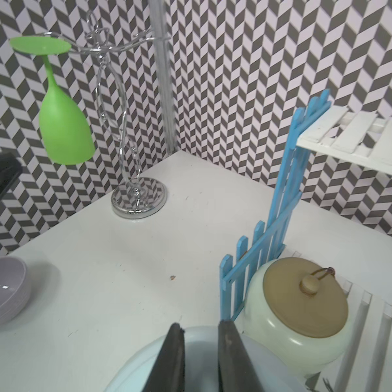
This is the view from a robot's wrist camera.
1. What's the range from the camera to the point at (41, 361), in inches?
12.4 in
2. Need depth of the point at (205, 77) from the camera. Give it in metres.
0.610 m
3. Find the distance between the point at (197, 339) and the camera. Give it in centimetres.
7.8 cm
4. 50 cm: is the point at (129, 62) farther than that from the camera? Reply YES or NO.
YES
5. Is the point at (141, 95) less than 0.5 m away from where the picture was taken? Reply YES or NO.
NO
